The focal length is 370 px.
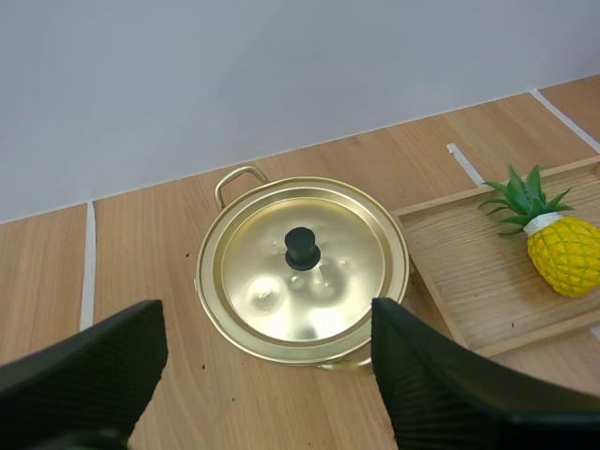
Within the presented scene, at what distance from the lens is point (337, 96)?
43.3 cm

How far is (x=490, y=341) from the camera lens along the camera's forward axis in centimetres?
31.2

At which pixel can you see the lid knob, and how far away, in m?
(302,249), 0.272 m

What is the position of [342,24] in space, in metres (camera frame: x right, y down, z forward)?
(0.038, -0.196, 0.365)

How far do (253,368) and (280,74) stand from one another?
0.969ft

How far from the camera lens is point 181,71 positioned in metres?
0.36

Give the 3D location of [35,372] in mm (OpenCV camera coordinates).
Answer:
(-48, 27, 65)

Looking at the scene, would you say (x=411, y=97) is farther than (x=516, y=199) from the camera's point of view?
Yes

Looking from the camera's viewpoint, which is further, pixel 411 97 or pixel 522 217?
pixel 411 97

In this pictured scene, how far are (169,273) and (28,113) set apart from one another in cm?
20.2

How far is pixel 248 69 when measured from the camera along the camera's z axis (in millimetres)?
376

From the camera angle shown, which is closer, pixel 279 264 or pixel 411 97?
pixel 279 264

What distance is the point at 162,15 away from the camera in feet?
1.02

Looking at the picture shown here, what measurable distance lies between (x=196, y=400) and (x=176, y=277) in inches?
4.92

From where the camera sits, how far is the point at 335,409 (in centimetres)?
29.8

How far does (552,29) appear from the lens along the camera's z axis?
446mm

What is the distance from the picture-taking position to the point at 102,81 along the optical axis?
34.0 centimetres

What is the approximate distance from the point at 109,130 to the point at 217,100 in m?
0.12
